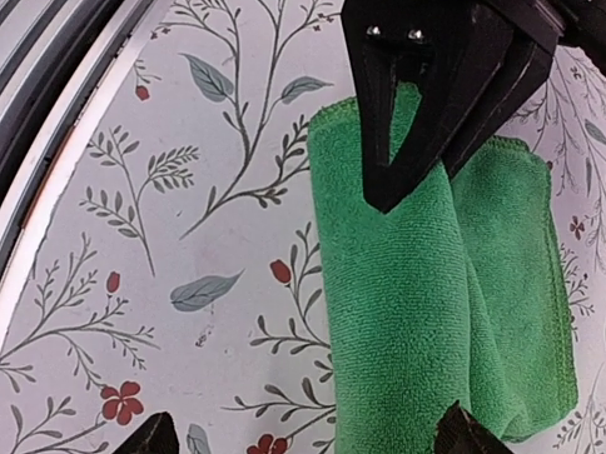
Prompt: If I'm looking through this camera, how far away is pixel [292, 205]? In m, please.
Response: 0.186

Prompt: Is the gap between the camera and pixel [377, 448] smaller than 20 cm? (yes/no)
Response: yes

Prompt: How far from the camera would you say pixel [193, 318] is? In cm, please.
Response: 16.6

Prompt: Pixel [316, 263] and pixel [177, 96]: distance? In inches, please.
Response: 3.9

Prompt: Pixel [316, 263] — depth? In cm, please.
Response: 18.3

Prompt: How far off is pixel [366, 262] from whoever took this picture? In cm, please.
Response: 14.2

